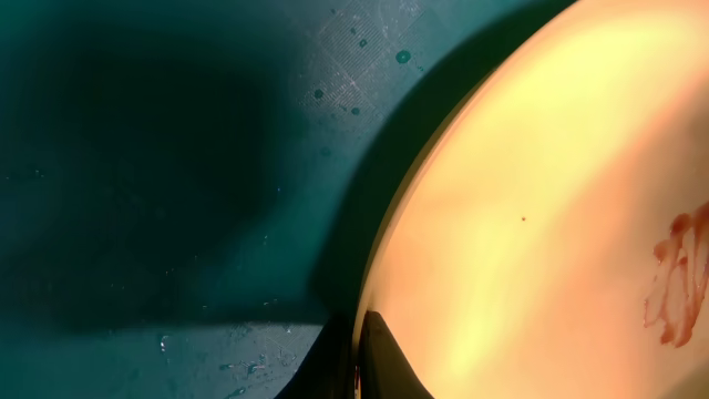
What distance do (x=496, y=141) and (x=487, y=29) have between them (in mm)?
26

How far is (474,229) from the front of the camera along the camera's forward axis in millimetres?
96

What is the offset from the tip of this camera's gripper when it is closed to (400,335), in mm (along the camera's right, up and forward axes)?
(13, -4, 4)

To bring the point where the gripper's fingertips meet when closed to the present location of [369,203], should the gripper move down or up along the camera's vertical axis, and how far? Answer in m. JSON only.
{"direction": "up", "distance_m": 0.033}

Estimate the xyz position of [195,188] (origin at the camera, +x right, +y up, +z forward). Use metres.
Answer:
(-0.036, 0.003, 0.081)

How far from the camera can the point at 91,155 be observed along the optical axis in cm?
7.4

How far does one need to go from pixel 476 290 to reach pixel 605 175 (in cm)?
5.0

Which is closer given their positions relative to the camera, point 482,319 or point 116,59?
point 116,59

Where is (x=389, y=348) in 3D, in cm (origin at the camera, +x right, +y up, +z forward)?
(0.7, -2.9, 7.1)

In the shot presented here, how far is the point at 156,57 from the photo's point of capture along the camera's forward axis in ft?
0.235

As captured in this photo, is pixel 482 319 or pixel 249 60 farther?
pixel 482 319

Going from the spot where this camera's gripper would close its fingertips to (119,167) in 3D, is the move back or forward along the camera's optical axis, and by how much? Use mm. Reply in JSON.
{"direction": "back", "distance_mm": 20}

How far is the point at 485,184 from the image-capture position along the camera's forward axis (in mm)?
93

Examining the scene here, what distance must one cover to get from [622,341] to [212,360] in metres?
0.137

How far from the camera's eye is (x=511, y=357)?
0.374 ft

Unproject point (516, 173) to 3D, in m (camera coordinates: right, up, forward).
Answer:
(0.042, 0.007, 0.094)

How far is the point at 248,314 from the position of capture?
93 millimetres

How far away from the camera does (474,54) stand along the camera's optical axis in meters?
0.085

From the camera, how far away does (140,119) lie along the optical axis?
0.074m

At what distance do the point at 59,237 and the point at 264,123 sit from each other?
50 mm

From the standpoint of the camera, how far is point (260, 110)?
3.12 inches

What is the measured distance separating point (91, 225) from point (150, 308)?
24 mm

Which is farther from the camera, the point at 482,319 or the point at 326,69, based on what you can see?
the point at 482,319

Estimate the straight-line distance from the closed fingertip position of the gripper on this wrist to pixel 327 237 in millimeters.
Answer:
25

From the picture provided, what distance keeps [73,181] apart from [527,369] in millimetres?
137
